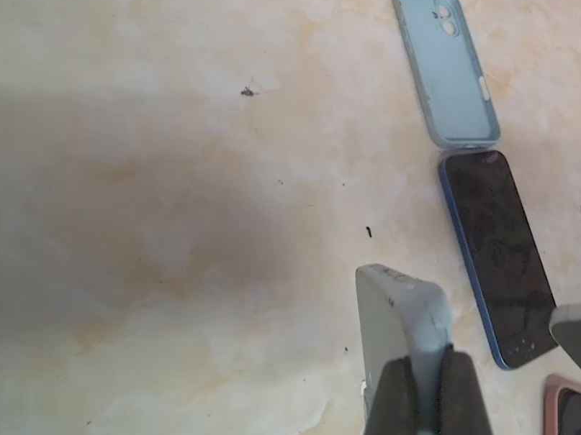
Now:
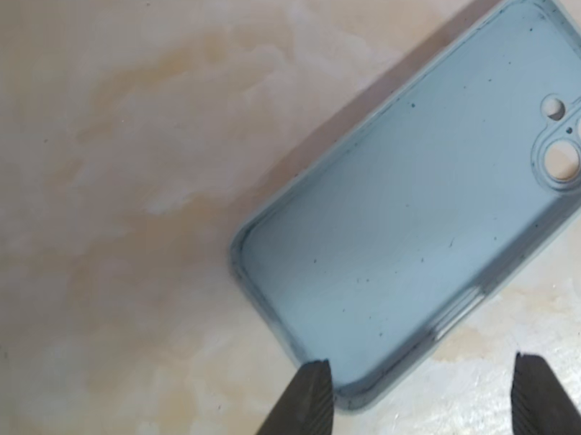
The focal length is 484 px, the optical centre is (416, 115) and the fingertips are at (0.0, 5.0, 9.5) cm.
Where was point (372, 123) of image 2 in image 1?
[46, 318]
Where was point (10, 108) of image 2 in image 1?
out of view
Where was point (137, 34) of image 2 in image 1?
out of view
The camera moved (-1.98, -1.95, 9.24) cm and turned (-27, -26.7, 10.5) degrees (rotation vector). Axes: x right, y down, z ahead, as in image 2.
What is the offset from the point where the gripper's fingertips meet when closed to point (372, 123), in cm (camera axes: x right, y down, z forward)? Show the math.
In image 1: (46, 318)
Lens distortion: small, but non-square pixels can throw off triangulation
Depth ≈ 17.9 cm
Right of the camera = (x − centre x) × depth ÷ focal length = (372 − 416) × 17.9 ÷ 484 = -1.6 cm
Down from the camera = (y − centre y) × depth ÷ focal length = (123 − 115) × 17.9 ÷ 484 = 0.3 cm
From the fingertips = (right, down, depth) − fingertips = (-1.6, 0.3, 17.9) − (0.0, 5.0, 9.5) = (-1.6, -4.7, 8.4) cm
Between the fingers? no
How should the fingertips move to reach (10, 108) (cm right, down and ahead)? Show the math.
In image 1: out of view, so can't triangulate
Depth ≈ 16.9 cm
Right of the camera = (x − centre x) × depth ÷ focal length = (10 − 416) × 16.9 ÷ 484 = -14.2 cm
Down from the camera = (y − centre y) × depth ÷ focal length = (108 − 115) × 16.9 ÷ 484 = -0.2 cm
From the fingertips = (right, down, depth) − fingertips = (-14.2, -0.2, 16.9) − (0.0, 5.0, 9.5) = (-14.2, -5.2, 7.4) cm
Between the fingers? no
